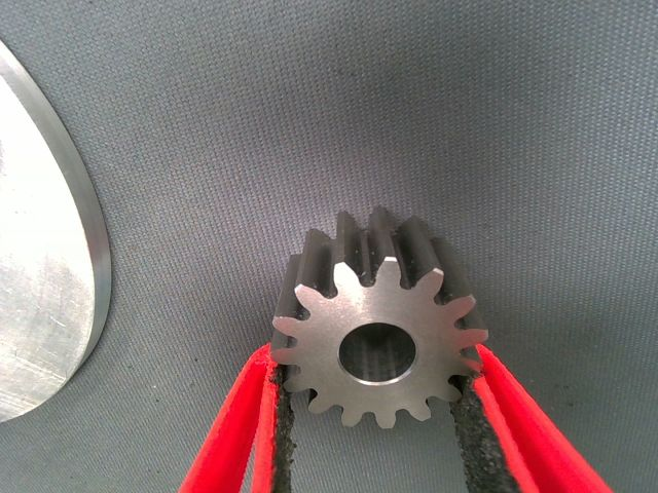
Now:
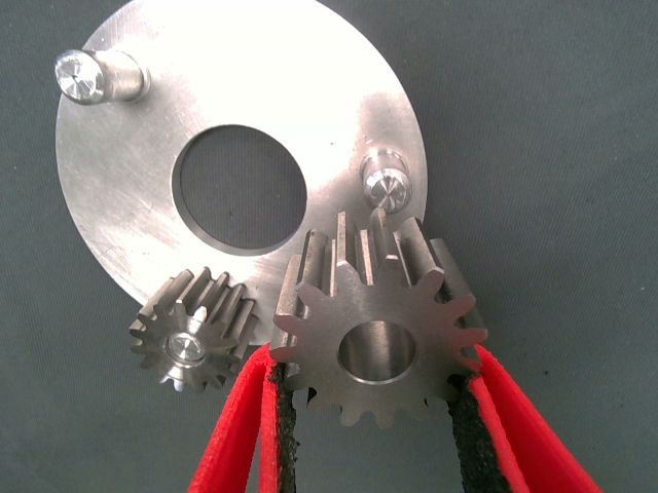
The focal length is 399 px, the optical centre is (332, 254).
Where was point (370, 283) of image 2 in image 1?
moved
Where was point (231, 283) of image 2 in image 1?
out of view
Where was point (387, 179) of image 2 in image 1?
moved
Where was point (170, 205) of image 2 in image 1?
out of view
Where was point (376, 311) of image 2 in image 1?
moved
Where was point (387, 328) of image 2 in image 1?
moved
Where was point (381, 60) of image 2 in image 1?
out of view
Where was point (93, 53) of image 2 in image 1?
out of view
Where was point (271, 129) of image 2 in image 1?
out of view
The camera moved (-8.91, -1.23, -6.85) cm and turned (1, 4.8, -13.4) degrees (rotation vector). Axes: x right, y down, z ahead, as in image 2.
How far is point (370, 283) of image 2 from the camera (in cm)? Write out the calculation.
Same point in image 1: it moved, so can't triangulate
Estimated depth: about 7.3 cm
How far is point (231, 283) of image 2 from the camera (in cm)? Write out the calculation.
Same point in image 1: out of view, so can't triangulate
Estimated depth: about 16.3 cm
